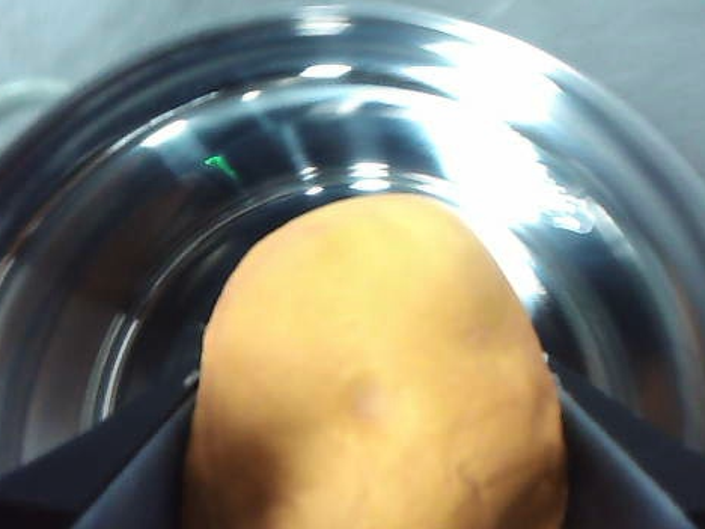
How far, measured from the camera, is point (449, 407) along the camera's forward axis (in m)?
0.085

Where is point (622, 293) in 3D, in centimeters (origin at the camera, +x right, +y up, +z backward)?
(7.7, -0.8, -19.3)

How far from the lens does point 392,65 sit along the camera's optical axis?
0.201 m

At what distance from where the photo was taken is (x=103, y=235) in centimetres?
22.8

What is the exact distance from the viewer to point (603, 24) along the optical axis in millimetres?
350

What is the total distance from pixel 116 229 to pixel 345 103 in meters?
0.087

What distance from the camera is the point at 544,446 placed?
0.096 m

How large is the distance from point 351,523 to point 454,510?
0.012 meters

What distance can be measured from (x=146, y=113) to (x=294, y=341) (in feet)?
0.474

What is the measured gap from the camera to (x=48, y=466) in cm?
8.9

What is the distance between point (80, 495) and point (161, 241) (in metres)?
0.167

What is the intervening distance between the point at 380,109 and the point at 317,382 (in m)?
0.141

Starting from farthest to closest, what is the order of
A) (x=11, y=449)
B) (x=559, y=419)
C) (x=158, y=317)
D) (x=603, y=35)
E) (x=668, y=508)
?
(x=603, y=35)
(x=158, y=317)
(x=11, y=449)
(x=559, y=419)
(x=668, y=508)

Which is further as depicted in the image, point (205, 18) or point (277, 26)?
point (205, 18)

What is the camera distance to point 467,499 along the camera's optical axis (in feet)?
0.269

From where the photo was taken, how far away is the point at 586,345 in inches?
8.45

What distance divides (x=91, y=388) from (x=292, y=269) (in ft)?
0.572

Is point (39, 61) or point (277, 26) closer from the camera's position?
point (277, 26)

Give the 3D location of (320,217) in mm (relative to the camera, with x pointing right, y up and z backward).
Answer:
(-5, 7, -106)

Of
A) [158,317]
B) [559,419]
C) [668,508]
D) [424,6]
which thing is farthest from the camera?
[424,6]

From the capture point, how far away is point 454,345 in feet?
0.295

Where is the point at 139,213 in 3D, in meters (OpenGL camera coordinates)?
(-0.071, 0.017, -0.230)

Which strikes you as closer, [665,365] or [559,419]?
[559,419]
